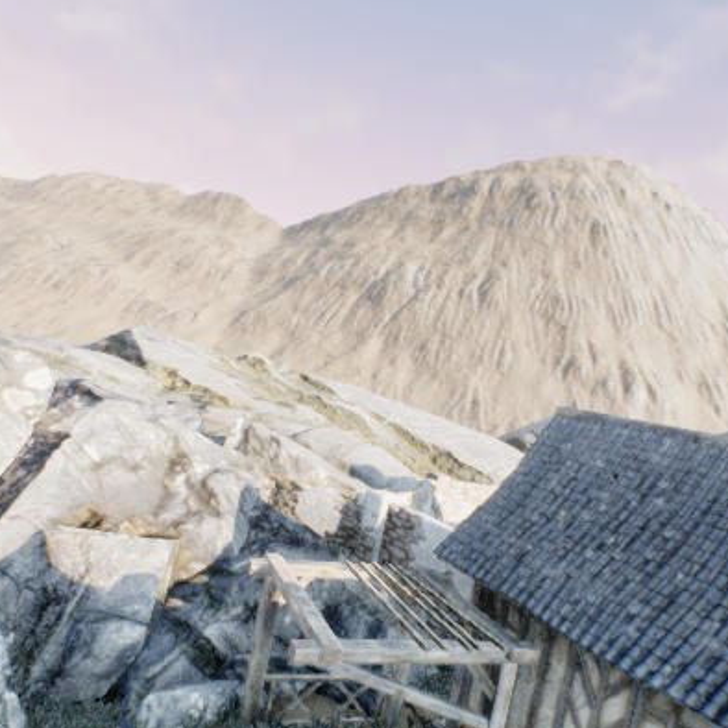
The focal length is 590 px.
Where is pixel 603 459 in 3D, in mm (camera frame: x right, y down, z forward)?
(4153, 1699, 10356)

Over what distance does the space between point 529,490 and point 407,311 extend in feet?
206

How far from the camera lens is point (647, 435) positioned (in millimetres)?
10257

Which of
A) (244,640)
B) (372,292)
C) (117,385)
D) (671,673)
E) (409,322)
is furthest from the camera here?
(372,292)

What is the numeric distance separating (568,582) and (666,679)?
74.9 inches

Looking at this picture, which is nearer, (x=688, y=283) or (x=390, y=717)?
(x=390, y=717)

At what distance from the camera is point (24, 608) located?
1024 cm

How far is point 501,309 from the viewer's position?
71559mm

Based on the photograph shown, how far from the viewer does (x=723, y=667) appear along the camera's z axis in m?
6.79

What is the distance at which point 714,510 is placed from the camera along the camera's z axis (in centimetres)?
851

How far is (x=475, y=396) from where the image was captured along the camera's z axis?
5996 centimetres

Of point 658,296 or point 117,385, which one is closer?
point 117,385

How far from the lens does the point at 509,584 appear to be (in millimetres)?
9165

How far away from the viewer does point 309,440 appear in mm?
20666

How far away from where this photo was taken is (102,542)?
11505 mm

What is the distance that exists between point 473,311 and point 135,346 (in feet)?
172

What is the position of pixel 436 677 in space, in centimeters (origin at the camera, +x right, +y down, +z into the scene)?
(157, 681, 1233)

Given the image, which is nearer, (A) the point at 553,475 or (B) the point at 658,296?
(A) the point at 553,475

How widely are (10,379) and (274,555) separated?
727 cm

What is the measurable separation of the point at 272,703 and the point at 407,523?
19.7ft

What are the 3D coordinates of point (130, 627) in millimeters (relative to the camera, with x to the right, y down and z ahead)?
(-4472, 5052, 10737)

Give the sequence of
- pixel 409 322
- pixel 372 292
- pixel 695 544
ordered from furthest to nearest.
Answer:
pixel 372 292 → pixel 409 322 → pixel 695 544

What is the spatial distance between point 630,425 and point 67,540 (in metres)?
10.9
